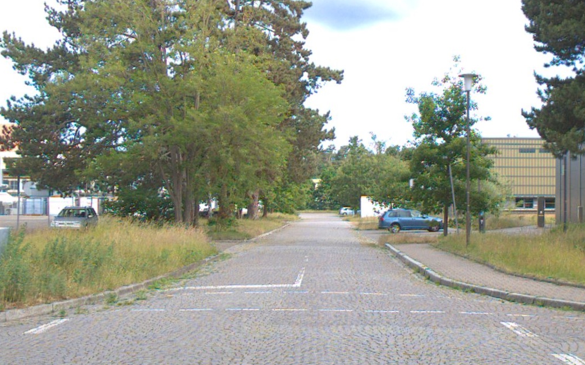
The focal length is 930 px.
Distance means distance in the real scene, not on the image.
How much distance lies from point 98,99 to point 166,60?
3762mm

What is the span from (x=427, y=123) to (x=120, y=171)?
17846mm

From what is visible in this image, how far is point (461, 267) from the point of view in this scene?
73.1ft

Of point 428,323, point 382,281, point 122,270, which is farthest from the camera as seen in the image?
point 382,281

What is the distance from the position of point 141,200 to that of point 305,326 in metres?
35.6

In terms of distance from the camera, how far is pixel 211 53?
152 ft

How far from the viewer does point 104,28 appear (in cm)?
4686

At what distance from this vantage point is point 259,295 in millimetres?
16201

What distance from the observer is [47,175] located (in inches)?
2003

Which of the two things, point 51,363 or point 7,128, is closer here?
point 51,363

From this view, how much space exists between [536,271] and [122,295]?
8.87 metres

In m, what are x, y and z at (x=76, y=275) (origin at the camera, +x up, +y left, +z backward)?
(-1.49, 3.63, -15.77)

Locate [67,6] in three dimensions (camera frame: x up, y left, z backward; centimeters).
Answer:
(996, 1330, -5566)

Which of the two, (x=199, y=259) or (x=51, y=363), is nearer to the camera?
(x=51, y=363)

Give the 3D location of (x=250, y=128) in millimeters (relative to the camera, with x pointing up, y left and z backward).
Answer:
(2286, 1878, -41762)

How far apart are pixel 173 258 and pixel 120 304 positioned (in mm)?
8601

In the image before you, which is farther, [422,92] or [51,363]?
[422,92]

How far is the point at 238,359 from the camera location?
9.24 metres

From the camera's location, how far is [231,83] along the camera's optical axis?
43.8m

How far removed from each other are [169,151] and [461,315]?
39.3 m

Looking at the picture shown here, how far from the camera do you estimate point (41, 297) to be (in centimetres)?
1404

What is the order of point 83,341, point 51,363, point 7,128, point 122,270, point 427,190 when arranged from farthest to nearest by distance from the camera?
point 7,128, point 427,190, point 122,270, point 83,341, point 51,363

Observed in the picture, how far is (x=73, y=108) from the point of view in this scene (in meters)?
47.6
